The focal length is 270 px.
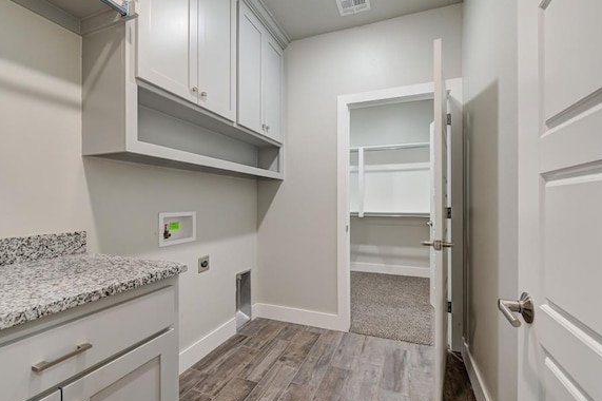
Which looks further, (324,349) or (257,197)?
(257,197)

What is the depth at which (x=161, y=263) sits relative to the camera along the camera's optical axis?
3.65 ft

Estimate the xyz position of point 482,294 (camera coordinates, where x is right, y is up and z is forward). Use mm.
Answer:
(1090, -567, 1653)

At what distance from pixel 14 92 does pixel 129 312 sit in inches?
40.6

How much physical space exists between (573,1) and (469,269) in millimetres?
1826

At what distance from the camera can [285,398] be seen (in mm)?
1628

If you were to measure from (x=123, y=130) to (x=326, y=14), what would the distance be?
1915 millimetres

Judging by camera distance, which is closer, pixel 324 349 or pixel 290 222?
pixel 324 349

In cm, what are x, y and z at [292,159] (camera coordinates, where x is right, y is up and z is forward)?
(-8, 39, 266)

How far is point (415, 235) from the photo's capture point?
13.9ft

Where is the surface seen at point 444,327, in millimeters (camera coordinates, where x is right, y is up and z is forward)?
(886, -784, 1700)

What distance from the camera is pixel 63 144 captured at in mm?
1259

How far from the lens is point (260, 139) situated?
236cm

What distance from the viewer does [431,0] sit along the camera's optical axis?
83.8 inches

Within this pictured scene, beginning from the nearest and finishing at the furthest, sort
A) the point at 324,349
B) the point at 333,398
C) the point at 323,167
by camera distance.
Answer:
the point at 333,398 → the point at 324,349 → the point at 323,167

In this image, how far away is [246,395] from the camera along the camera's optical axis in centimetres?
165

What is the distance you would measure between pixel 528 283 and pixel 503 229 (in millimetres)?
682

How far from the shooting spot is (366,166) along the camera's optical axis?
4449 millimetres

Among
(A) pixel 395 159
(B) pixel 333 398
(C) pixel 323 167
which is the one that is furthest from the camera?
(A) pixel 395 159

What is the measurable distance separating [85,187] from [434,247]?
6.10 feet

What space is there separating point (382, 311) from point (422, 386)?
1.14m

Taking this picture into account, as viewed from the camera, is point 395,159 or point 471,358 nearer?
point 471,358

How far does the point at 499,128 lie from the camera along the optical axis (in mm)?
1347
